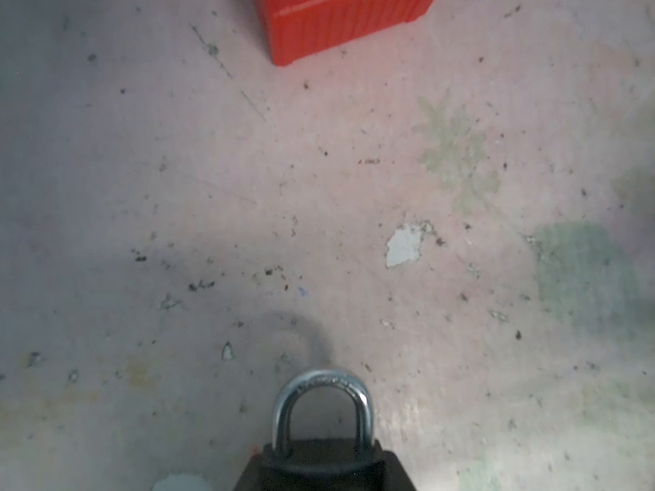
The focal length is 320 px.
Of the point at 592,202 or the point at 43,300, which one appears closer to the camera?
the point at 43,300

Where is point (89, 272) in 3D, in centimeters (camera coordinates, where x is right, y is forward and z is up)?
(-6.7, 8.8, -0.7)

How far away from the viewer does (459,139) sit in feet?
0.33

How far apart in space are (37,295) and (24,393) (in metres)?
0.03

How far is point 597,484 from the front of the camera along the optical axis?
108mm

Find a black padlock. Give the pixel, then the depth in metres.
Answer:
(323,464), 0.076 metres

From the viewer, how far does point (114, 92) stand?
8.9 cm

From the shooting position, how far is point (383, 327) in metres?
0.10

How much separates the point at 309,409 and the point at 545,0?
13.5cm

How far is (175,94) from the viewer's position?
9.1 centimetres

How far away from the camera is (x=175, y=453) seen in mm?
89

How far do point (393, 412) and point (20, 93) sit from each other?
0.441 ft

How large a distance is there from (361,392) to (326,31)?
3.51 inches

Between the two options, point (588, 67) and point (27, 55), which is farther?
point (588, 67)

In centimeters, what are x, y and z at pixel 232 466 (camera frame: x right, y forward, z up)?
(-2.9, 9.1, -6.4)

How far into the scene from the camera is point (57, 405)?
0.09 m

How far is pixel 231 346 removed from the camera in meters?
0.09
